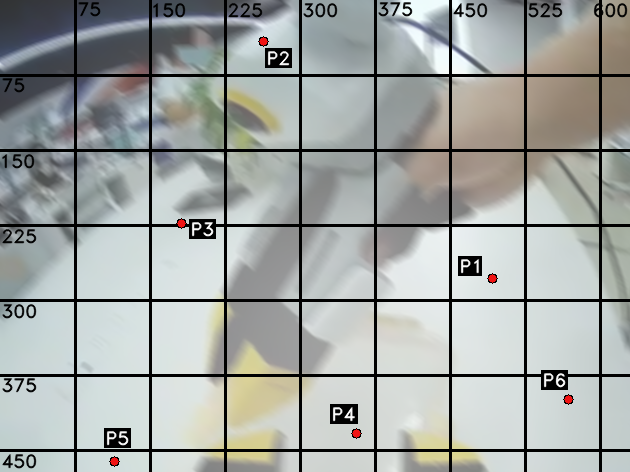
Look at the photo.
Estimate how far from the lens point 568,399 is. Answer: It's about 15.0 cm away.
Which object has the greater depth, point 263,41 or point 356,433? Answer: The farther one is point 356,433.
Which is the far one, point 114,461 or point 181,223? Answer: My answer is point 181,223.
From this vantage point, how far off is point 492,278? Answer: It's roughly 29.0 cm from the lens.
